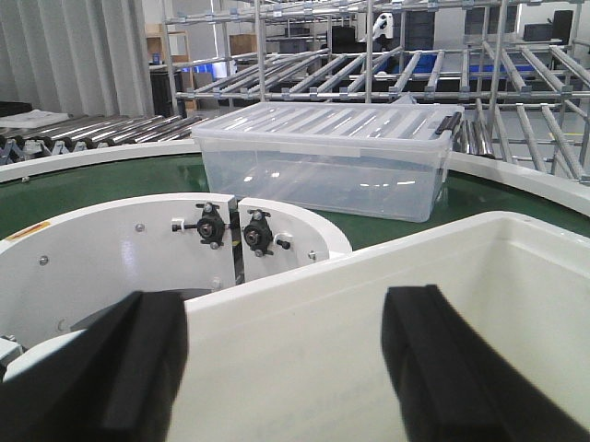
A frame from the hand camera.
In camera coordinates, the surface at x=218, y=264 has a depth of 105 cm.
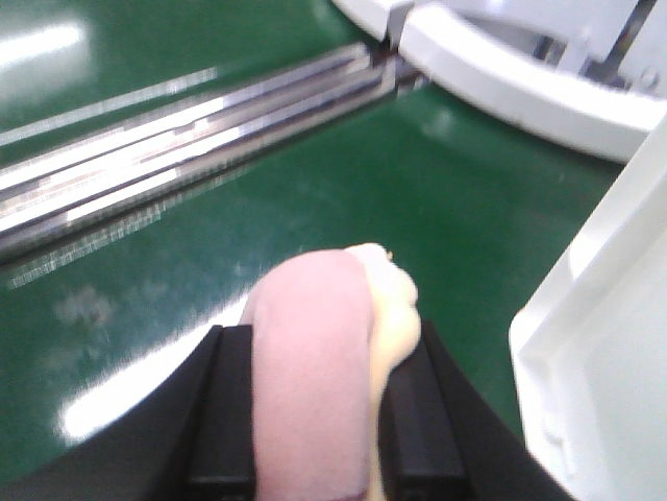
In camera coordinates, the surface at x=440, y=208 has a depth of 38 cm.
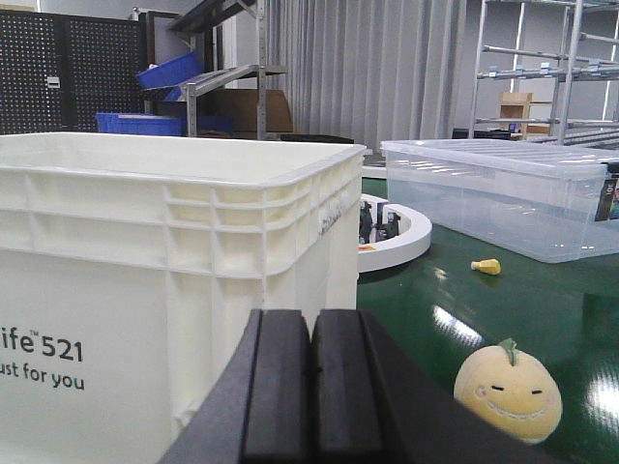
In camera coordinates, the surface at x=433, y=159 has a depth of 109 cm.
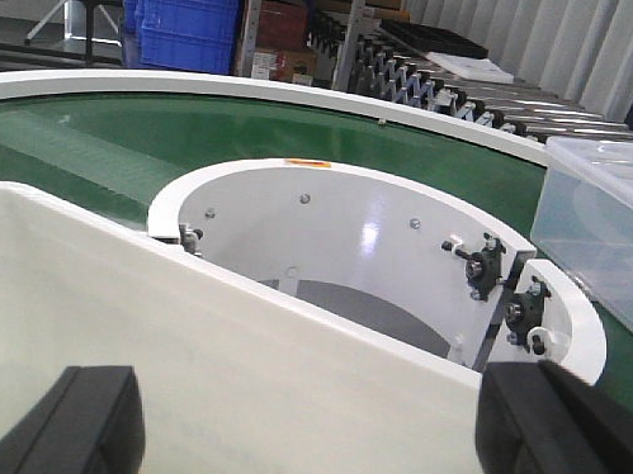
In camera coordinates, the surface at x=72, y=260 has a depth of 41 cm.
